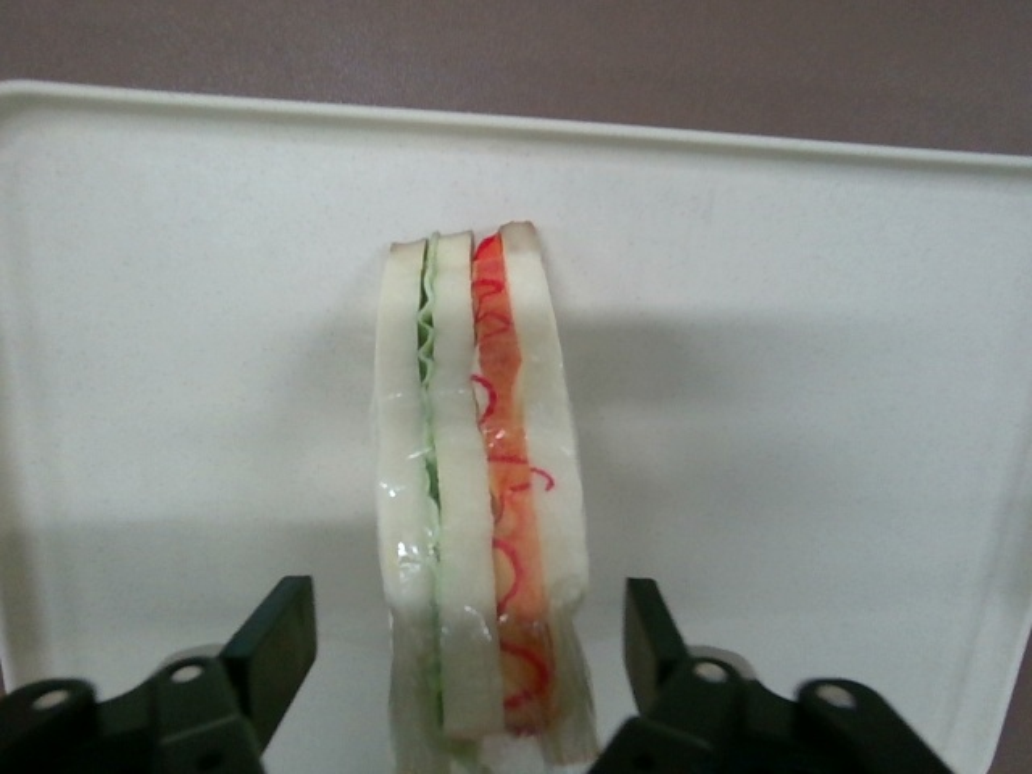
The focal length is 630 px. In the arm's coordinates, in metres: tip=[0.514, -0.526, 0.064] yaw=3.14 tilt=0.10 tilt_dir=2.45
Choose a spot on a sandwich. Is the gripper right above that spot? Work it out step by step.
Sandwich: pixel (476, 549)
Spot straight below the gripper: (474, 595)
Offset right in the image ≈ 0.002 m
Offset up in the image ≈ 0.023 m
Image right, in the arm's axes = (cos(yaw), sin(yaw)) = (cos(3.14), sin(3.14)) = (-1.000, 0.002)
Image up, in the arm's axes = (-sin(yaw), cos(yaw)) = (-0.002, -1.000)
Move = offset right × image right + offset up × image up = 0.002 × (-1.000, 0.002) + 0.023 × (-0.002, -1.000) = (-0.002, -0.023) m
Target = tip + move = (0.514, -0.526) + (-0.002, -0.023) = (0.512, -0.549) m
Distance to move = √((-0.002)² + (-0.023)²) = 0.023 m
Lined up (within 0.02 m)? 0.023 ≥ 0.02, so no
